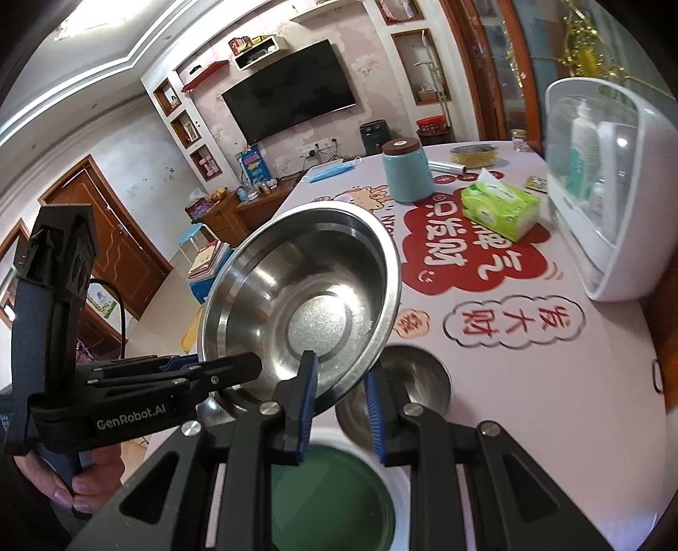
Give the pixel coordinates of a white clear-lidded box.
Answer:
(610, 190)

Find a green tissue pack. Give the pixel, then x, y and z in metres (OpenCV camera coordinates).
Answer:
[500, 208], at (0.276, -0.145, 0.368)

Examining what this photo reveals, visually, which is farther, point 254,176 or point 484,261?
point 254,176

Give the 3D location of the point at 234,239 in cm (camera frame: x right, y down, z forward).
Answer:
(-106.9, -53.5, 244.3)

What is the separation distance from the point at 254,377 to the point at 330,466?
154 millimetres

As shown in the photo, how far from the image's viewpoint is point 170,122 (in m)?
1.835

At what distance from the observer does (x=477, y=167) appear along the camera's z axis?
0.581 metres

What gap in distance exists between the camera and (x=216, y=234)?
2.411 m

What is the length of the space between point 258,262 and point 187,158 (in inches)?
115.42

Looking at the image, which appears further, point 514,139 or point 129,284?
point 129,284

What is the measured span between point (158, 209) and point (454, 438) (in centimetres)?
398.4

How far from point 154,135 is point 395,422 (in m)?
4.315

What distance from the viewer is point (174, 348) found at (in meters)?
1.866

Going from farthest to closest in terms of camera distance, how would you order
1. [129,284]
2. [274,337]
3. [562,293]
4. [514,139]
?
[129,284]
[514,139]
[562,293]
[274,337]

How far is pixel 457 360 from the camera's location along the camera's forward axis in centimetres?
29.6

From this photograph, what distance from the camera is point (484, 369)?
0.895 ft

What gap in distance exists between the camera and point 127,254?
2.508 m

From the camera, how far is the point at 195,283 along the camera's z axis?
130.3cm

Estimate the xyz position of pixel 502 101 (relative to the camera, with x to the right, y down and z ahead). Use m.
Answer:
(0.745, -0.878, 0.769)
